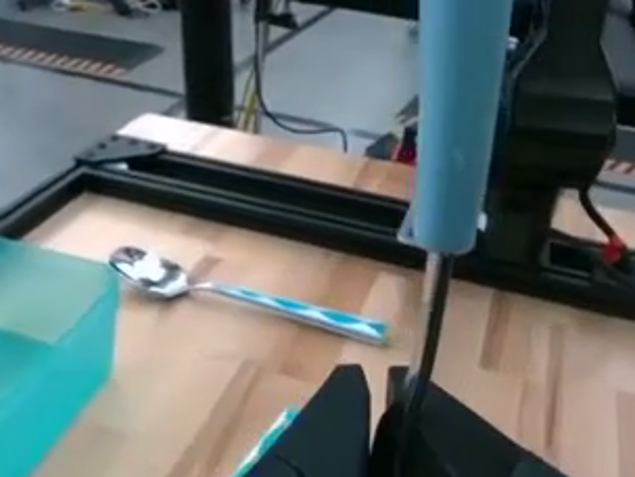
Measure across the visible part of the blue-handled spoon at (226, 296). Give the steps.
True size: about 20.4 cm
Edges: (108, 261), (384, 344)
Size in the image = sqrt((384 - 108)^2 + (344 - 261)^2) = 288 px
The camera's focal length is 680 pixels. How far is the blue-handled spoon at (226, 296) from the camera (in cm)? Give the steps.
Depth = focal length * true size / size in the image = 680 * 20.4 / 288 = 48.2 cm
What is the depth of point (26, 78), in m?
3.07
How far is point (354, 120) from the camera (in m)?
2.98
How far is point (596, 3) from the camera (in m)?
0.41
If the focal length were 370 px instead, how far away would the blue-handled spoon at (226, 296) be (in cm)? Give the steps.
Depth = focal length * true size / size in the image = 370 * 20.4 / 288 = 26.2 cm
